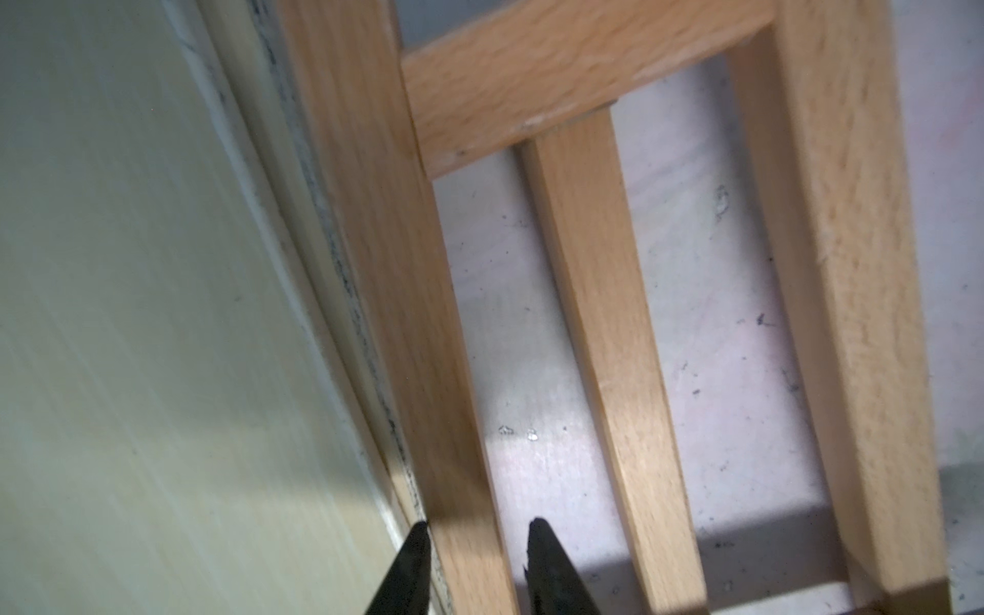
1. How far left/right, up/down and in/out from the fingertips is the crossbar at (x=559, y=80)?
2 cm to the right, 10 cm up and 2 cm forward in the gripper frame.
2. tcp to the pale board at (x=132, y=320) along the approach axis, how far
Estimated 2 cm.
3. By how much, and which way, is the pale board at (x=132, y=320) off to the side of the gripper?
Should be 9 cm to the left.
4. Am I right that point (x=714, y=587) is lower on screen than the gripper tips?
Yes.
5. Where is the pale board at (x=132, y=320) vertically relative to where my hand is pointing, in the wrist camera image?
I'd say 5 cm up.
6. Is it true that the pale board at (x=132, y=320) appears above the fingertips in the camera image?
Yes.
